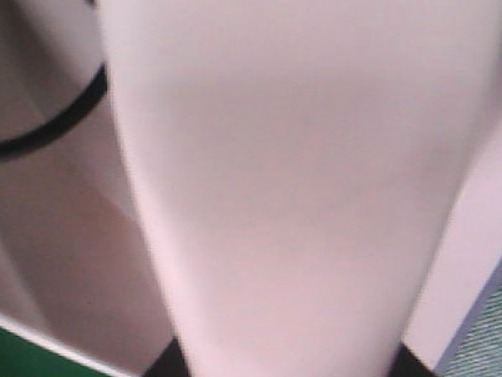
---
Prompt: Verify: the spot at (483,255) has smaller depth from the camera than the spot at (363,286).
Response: nope

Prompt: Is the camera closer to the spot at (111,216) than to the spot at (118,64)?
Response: nope

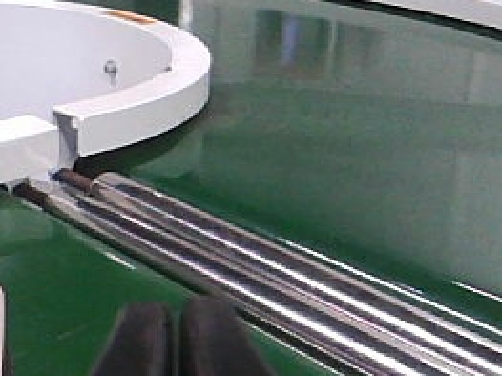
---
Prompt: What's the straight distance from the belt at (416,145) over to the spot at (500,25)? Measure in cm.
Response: 54.9

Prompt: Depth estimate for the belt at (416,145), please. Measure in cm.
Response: 82.0

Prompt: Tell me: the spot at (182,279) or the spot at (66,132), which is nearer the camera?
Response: spot at (182,279)

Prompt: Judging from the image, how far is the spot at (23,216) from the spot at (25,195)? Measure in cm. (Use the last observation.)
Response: 4.8

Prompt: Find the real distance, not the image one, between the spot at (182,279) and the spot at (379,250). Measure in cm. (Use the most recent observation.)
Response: 13.5

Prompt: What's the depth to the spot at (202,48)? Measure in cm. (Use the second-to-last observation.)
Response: 7.0

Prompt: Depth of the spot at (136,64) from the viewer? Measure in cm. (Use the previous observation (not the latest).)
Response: 7.2

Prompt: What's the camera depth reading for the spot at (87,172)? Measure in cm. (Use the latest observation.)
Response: 70.8

